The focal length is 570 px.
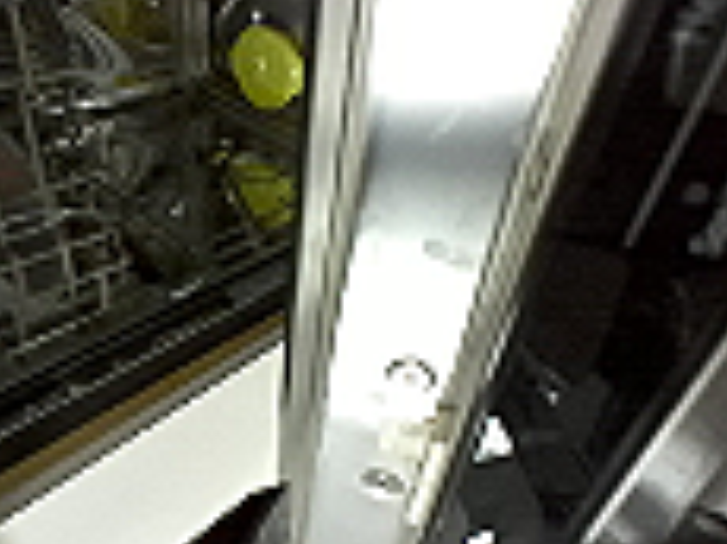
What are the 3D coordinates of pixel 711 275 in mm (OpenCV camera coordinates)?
(87, 1, 140)

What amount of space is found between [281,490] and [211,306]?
0.493 m

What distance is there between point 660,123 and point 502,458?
0.116 meters

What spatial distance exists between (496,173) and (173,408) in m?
0.441

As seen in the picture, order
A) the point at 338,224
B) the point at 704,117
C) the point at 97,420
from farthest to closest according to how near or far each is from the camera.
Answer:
1. the point at 97,420
2. the point at 338,224
3. the point at 704,117

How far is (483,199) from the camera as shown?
0.151 m

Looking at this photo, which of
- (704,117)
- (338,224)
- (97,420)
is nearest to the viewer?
(704,117)

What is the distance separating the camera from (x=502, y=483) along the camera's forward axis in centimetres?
19.2

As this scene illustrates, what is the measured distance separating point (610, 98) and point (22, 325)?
494mm

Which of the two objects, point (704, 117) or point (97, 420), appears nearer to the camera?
point (704, 117)

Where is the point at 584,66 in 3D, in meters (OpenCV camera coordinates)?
(0.049, -0.046, 0.124)

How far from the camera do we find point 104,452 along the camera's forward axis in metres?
0.472

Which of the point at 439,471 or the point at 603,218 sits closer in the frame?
the point at 603,218

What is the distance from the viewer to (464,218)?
0.156m

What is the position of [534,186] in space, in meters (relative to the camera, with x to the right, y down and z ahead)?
(0.043, -0.022, 0.143)

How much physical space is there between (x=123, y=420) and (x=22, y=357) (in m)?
0.099

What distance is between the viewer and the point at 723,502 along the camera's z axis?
16.5cm

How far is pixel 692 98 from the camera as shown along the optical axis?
12.2 centimetres

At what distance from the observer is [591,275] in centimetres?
14.9

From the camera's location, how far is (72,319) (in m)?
0.518

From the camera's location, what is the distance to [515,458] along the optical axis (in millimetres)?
186

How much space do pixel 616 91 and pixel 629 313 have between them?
2.35 inches
